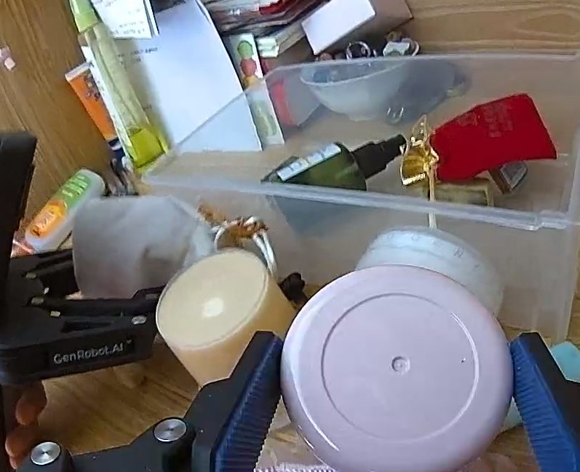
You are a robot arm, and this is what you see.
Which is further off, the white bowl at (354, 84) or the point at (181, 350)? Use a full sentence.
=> Of the pair the white bowl at (354, 84) and the point at (181, 350), the one farther out is the white bowl at (354, 84).
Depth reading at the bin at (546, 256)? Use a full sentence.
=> Seen from the camera, the bin at (546, 256) lies at a depth of 142 mm.
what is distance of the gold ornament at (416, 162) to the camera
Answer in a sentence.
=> The camera's distance to the gold ornament at (416, 162) comes out to 246 mm.
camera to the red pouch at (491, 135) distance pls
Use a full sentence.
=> The estimated depth of the red pouch at (491, 135) from the camera is 220 mm.
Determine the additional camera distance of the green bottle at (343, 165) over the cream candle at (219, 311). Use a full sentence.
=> Along the viewing axis, the green bottle at (343, 165) lies beyond the cream candle at (219, 311) by 98 mm.
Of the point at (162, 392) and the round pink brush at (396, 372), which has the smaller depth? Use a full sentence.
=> Of the point at (162, 392) and the round pink brush at (396, 372), the shallower in depth is the round pink brush at (396, 372).
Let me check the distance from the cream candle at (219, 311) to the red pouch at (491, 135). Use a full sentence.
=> The distance of the cream candle at (219, 311) from the red pouch at (491, 135) is about 166 mm.
